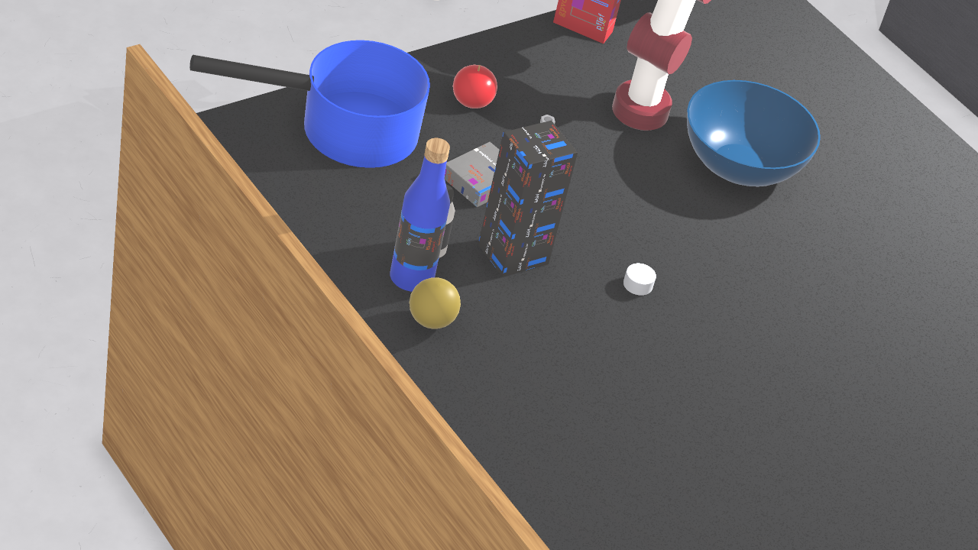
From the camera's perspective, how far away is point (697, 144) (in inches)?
118.11

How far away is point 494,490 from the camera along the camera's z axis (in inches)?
93.03

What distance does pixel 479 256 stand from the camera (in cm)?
284.8

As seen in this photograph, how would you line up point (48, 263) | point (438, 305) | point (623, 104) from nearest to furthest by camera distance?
point (438, 305) → point (623, 104) → point (48, 263)

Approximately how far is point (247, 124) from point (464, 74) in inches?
12.85

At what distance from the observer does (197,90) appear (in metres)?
4.04

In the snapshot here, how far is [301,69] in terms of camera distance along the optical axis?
4137mm

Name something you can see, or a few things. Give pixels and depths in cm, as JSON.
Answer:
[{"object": "pot", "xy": [353, 89], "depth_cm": 304.6}, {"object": "box", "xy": [526, 198], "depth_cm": 273.2}]

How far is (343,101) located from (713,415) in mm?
737

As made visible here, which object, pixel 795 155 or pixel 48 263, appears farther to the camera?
pixel 48 263

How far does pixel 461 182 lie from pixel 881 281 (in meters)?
0.61

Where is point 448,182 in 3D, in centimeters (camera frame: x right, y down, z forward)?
(-5.8, -13.1, 294.4)

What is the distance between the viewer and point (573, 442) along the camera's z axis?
2.63 m

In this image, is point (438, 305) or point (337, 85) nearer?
point (438, 305)

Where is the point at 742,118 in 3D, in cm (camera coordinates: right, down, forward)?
(37.8, -23.3, 312.1)

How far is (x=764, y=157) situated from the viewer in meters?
3.10

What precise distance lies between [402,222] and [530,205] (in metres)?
0.17

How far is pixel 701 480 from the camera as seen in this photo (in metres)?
2.62
